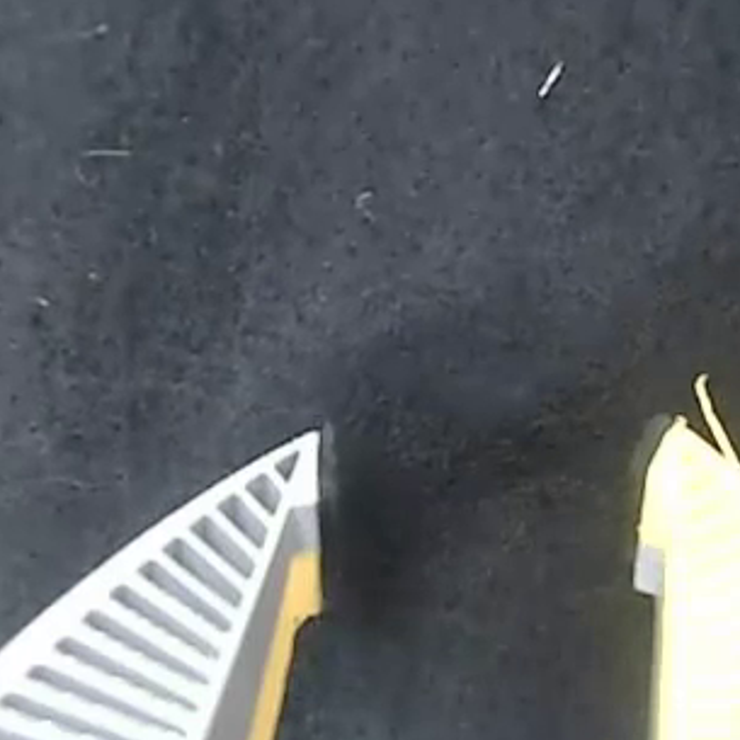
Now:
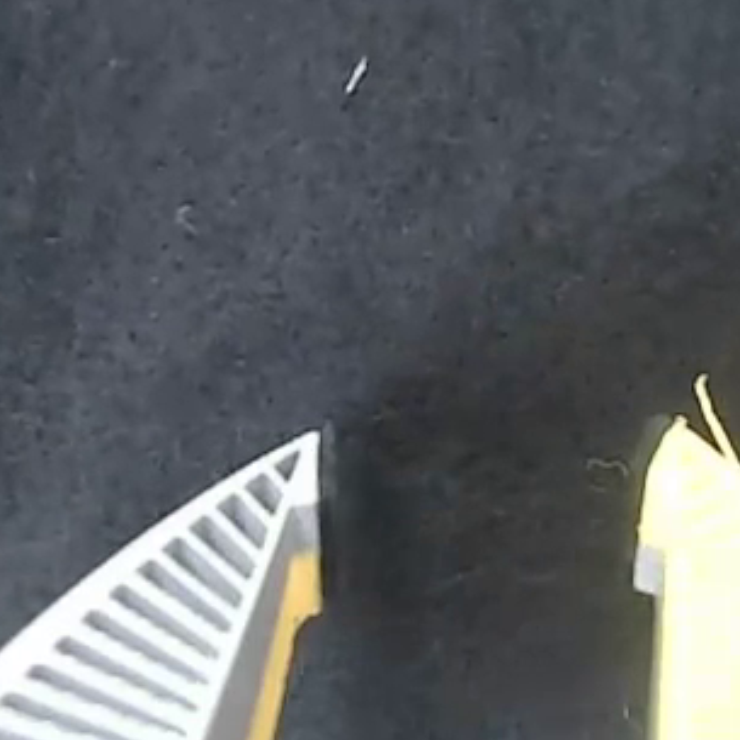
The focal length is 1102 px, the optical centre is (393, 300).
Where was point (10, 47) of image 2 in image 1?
[211, 18]
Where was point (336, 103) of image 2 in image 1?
[527, 105]
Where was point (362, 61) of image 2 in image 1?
[558, 66]
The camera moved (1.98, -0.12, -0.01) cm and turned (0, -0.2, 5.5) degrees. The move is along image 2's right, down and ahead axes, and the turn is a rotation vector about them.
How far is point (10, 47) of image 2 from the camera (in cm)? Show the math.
Same point in image 1: (211, 18)
Lens distortion: small
Without the rotation = (211, 18) rotated by (0, 0.2, -5.5) degrees = (189, 37)
Shift in x = 189 - 10 = 179 px
Pixels from centre = 189 - 393 = -204 px
Depth = (focal length * move right - pixels from centre * move ahead) / shift = (1102 * 1.98 - (-204) * (-0.01)) / 179 = (2181.96 - 2.04) / 179 = 2179.92 / 179 = 12.2 cm
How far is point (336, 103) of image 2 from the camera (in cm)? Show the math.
Same point in image 1: (527, 105)
Lens distortion: small
Without the rotation = (527, 105) rotated by (0, 0.2, -5.5) degrees = (512, 93)
Shift in x = 512 - 336 = 176 px
Pixels from centre = 512 - 393 = 119 px
Depth = (focal length * move right - pixels from centre * move ahead) / shift = (1102 * 1.98 - 119 * (-0.01)) / 176 = (2181.96 - (-1.19)) / 176 = 2183.15 / 176 = 12.4 cm
